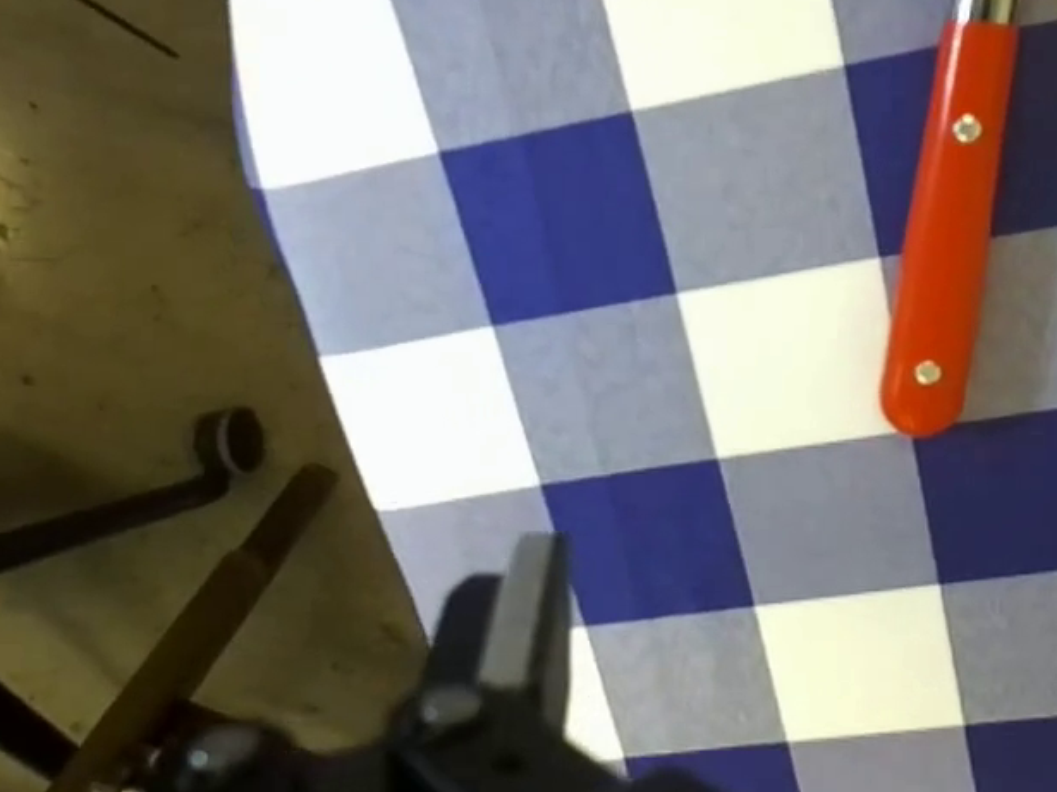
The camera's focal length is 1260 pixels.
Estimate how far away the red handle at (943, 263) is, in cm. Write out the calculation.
Real span ≈ 8.7 cm
Edge pixels: (916, 434), (983, 22)
Span in the image = √((983 - 916)² + (434 - 22)²) = 417 px
Distance = focal length · real span / span in the image = 1260 · 8.7 / 417 = 26.3 cm
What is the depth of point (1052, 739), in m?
0.319
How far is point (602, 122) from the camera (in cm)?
26.7
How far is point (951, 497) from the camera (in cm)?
29.4
